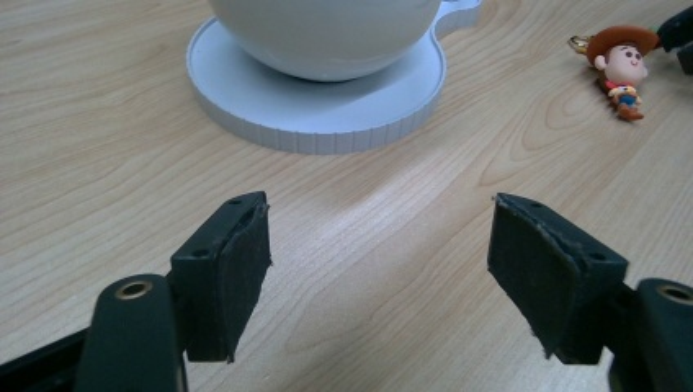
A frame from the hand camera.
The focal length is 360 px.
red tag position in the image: red tag not found
can see the white stand: yes
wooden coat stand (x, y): no wooden coat stand visible
keychain pixel: x=623, y=67
